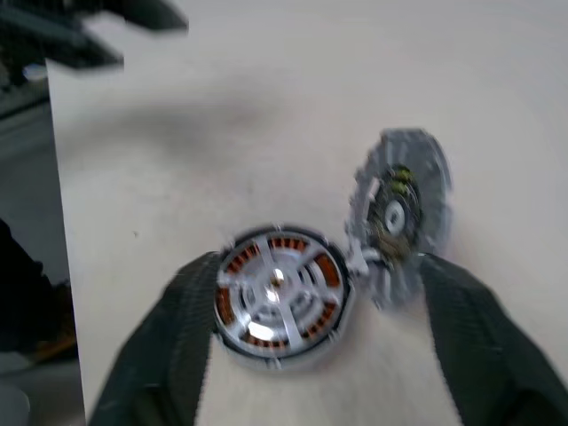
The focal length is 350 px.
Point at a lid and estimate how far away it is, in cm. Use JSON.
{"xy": [399, 216], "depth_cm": 16.8}
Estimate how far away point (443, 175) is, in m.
0.135
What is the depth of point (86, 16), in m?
0.247
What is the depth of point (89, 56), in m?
0.185
